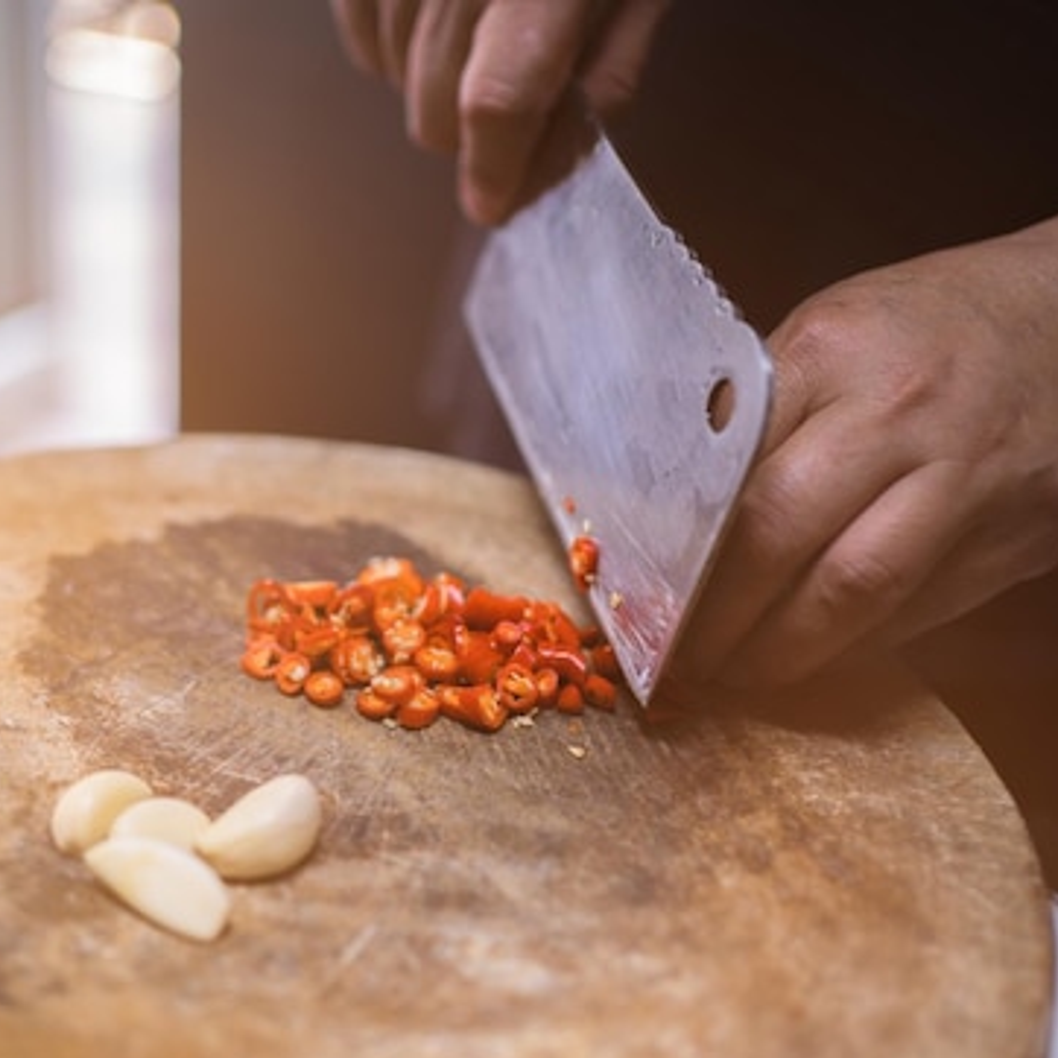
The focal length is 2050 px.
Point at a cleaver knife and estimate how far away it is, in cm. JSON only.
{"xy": [623, 396], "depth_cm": 48.8}
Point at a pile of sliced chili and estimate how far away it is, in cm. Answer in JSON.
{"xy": [425, 647], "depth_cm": 49.5}
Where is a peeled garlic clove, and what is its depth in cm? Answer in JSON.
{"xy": [162, 884], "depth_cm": 40.9}
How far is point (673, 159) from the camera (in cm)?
65.8
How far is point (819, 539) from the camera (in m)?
0.447
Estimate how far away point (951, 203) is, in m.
0.594
